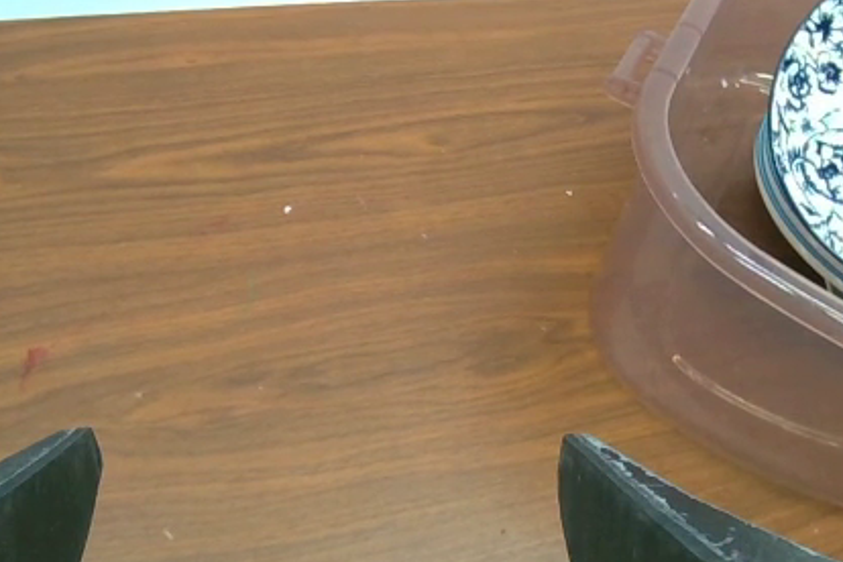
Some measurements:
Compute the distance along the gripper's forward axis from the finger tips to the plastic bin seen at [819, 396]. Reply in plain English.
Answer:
Around 13.1 cm to go.
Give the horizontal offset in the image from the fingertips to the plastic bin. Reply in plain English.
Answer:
Around 21.3 cm to the right.
